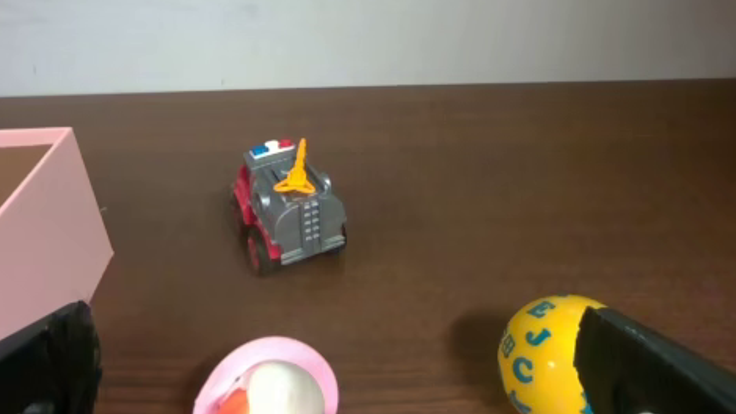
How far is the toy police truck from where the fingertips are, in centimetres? 22
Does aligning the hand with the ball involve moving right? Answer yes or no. Yes
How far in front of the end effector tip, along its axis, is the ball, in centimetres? 9
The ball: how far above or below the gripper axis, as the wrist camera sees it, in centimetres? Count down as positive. +12
